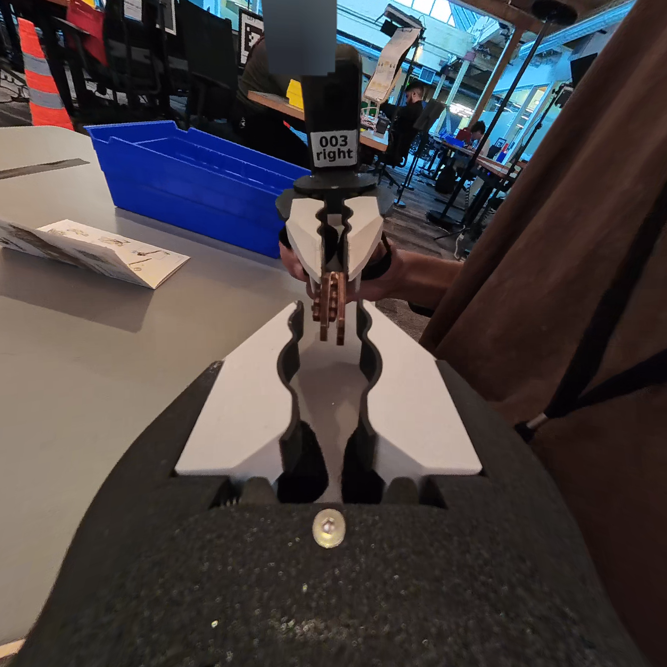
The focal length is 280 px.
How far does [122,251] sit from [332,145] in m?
0.300

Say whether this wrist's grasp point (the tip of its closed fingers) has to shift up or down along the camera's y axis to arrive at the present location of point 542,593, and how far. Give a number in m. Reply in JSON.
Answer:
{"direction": "down", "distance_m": 0.054}

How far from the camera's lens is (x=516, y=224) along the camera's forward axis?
0.252 m

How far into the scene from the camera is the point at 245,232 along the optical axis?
0.439 meters

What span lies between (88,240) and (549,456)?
53.8 cm

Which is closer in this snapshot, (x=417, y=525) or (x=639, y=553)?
(x=417, y=525)

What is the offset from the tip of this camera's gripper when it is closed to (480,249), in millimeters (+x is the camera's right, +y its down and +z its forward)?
(149, -70, 131)

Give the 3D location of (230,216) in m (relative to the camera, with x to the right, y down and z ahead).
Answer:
(-0.155, -0.177, 0.422)

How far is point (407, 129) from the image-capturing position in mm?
3333

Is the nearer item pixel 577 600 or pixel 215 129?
pixel 577 600

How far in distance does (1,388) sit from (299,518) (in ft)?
0.943

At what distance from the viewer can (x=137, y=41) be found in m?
2.131

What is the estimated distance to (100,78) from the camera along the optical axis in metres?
2.093

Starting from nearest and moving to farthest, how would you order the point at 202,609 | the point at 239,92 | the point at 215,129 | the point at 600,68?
the point at 202,609, the point at 600,68, the point at 239,92, the point at 215,129

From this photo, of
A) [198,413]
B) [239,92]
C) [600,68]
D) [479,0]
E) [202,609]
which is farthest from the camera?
[479,0]

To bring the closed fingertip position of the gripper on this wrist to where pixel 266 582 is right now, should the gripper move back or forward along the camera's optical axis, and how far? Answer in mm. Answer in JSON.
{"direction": "back", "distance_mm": 109}

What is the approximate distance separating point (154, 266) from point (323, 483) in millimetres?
326

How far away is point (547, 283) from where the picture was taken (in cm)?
22.8

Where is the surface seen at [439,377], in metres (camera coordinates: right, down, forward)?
(0.034, 0.014, 0.089)

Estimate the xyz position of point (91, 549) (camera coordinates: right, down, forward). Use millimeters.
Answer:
(-43, 39, 50)

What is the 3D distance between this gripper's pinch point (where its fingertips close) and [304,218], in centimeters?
7.6

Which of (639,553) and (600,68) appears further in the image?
(600,68)

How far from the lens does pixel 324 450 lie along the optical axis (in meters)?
0.245

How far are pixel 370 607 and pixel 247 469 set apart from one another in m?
0.035

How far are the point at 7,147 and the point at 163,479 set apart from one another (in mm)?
755

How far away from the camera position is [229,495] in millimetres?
61

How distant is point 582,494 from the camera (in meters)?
0.184
